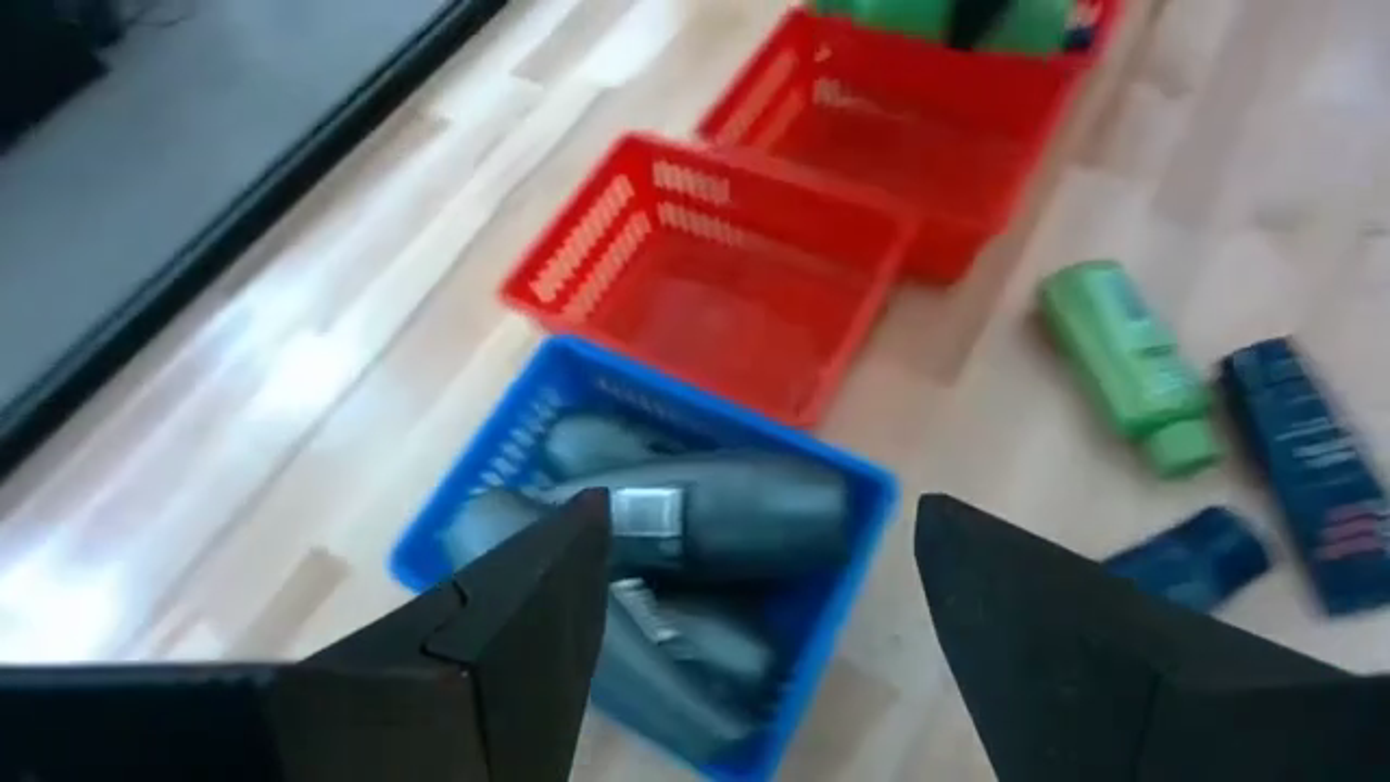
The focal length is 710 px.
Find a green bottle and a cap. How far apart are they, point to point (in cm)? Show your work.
Green bottle: pixel (1141, 381), depth ≈ 28.6 cm
Cap: pixel (1180, 446), depth ≈ 27.8 cm
Gap across the image ≈ 2.8 cm
Depth gap = 28.6 − 27.8 = 0.8 cm
Total distance = √(gap across the image² + depth gap²) = √(2.8² + 0.8²) = 2.9 cm
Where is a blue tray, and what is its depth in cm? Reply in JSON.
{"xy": [576, 379], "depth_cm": 30.2}
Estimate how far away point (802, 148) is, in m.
0.40
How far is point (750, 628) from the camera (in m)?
0.25
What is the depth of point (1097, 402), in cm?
30.1
